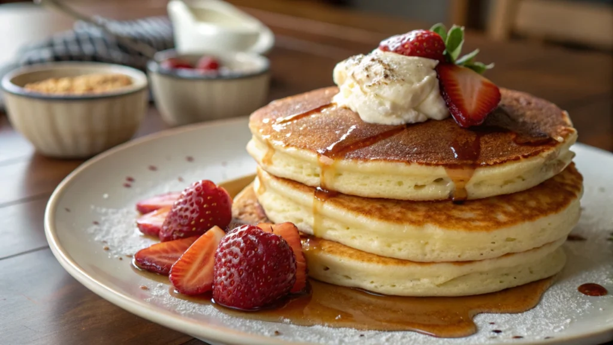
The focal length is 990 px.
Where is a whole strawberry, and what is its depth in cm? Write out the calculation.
Position in the image: (252, 269)
Edges: (213, 298), (287, 242)
Size in pixels = √((287 − 213)² + (298 − 242)²) = 93 px
True size ≈ 3.4 cm
Depth = focal length × true size ÷ size in pixels = 990 × 3.4 ÷ 93 = 36.2 cm
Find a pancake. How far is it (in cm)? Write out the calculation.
Position in the image: (409, 271)
Edges: (234, 215), (561, 269)
Size in pixels = √((561 − 234)² + (269 − 215)²) = 331 px
True size ≈ 12.9 cm
Depth = focal length × true size ÷ size in pixels = 990 × 12.9 ÷ 331 = 38.6 cm
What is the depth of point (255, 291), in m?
0.360
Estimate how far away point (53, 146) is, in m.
0.508
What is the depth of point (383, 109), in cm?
40.0
